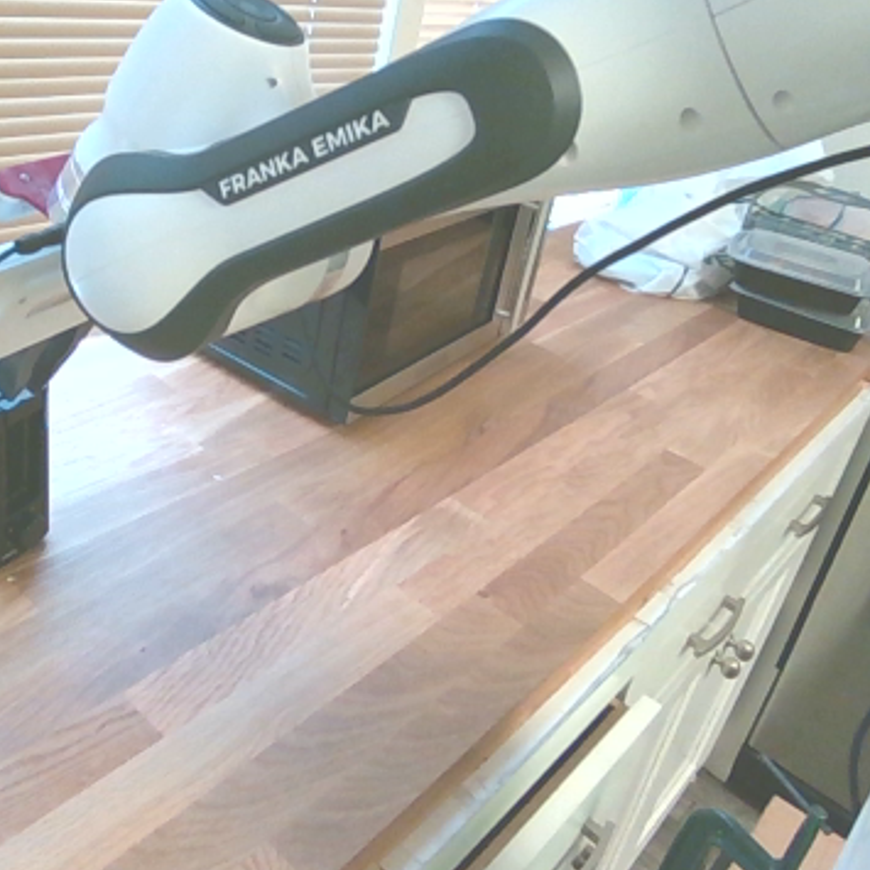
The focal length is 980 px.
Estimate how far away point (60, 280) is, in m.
0.58
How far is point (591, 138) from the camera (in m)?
0.36
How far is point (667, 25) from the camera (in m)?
0.35
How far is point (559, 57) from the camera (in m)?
0.36
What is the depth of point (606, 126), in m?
0.36
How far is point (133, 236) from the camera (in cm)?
43.1
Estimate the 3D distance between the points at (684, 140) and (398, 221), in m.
0.11
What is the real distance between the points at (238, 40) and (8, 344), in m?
0.24
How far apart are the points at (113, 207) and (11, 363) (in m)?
0.28
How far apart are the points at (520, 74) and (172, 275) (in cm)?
17.2
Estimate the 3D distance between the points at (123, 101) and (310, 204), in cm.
18.0
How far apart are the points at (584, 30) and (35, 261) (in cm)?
34.2
